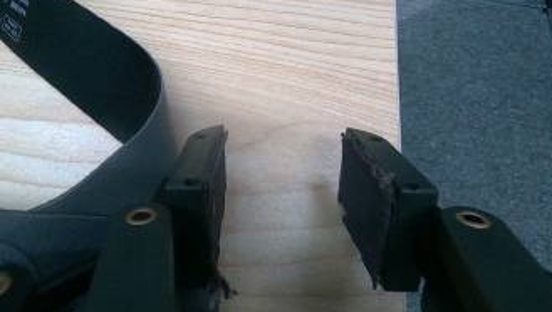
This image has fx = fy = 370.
Q: Are the camera and the black strap at x=69, y=67 separated by more than 6in?
A: Nope.
Q: Find the depth of the point at x=222, y=252.
A: 4.1in.
Q: Is the point at x=509, y=46 less than 80in from the camera?
A: Yep.
Q: distance camera the point at x=334, y=143
A: 4.9in.
Q: What's the camera depth reading for the point at x=84, y=12?
A: 4.4in.
Q: How much distance separates the camera from the point at x=400, y=213?
A: 2.8in.
Q: please estimate depth for the point at x=227, y=232
A: 4.2in.
Q: I'm wondering how far the black strap at x=69, y=67 is from the point at x=227, y=232.
A: 3.2in.
